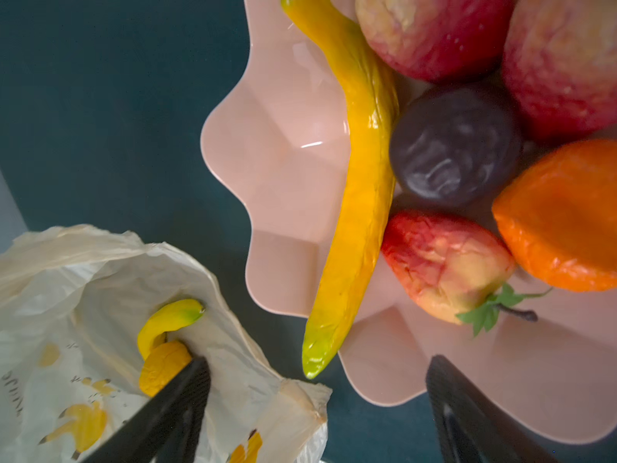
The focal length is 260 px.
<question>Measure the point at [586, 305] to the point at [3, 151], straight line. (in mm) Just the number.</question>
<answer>756</answer>
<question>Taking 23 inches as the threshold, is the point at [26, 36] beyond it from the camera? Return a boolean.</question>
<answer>False</answer>
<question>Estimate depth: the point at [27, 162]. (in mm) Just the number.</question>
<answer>419</answer>
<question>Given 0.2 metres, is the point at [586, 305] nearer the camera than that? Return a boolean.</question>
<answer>True</answer>
